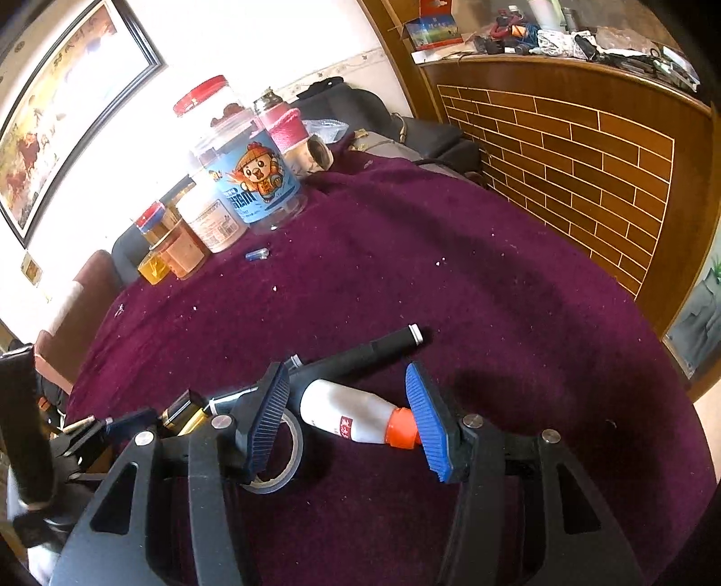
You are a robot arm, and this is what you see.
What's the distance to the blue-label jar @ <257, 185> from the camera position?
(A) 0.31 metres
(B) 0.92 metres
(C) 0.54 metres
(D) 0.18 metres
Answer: (A) 0.31 metres
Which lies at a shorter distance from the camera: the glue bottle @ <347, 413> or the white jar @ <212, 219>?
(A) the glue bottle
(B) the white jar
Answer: (A) the glue bottle
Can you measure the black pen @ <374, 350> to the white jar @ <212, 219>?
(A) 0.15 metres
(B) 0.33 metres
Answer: (B) 0.33 metres
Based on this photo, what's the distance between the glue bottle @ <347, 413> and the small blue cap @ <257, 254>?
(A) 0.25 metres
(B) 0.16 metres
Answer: (A) 0.25 metres
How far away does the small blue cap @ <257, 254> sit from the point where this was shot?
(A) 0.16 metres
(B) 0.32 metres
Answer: (B) 0.32 metres
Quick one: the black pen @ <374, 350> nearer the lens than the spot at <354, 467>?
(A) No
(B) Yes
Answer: (A) No
